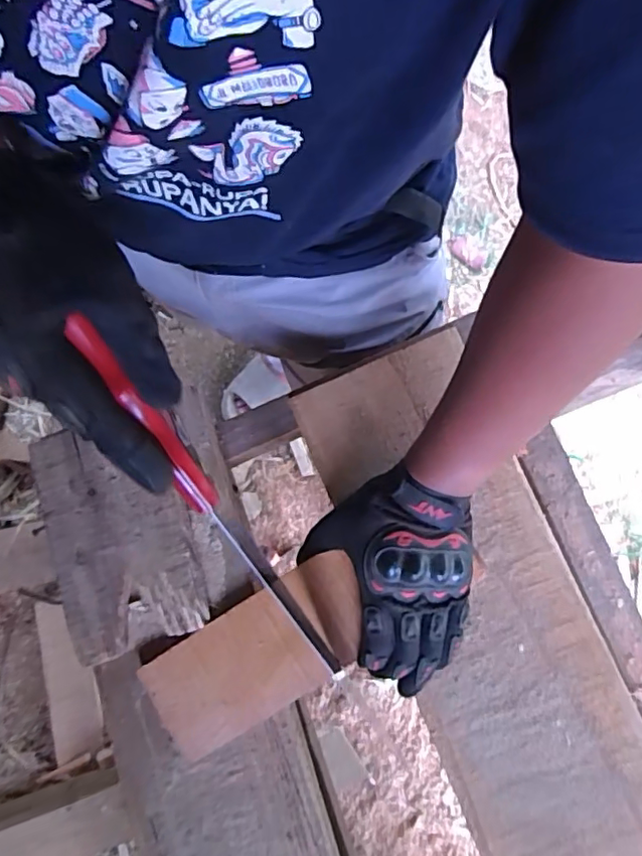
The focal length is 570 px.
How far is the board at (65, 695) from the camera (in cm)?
112.0
